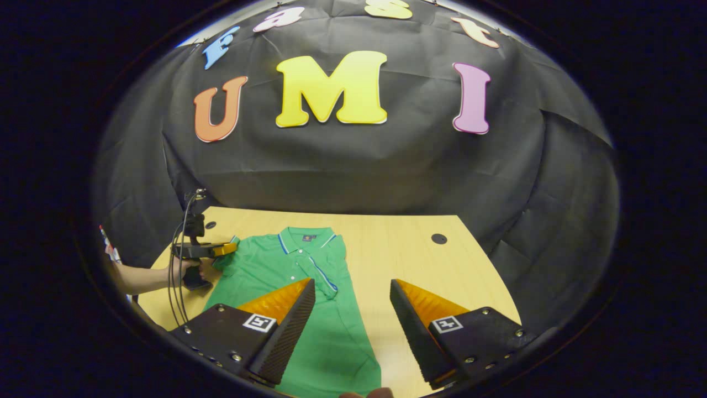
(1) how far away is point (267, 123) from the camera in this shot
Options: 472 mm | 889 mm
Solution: 472 mm
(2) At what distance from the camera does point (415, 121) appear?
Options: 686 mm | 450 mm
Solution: 450 mm
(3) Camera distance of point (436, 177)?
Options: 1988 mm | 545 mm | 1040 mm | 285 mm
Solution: 545 mm
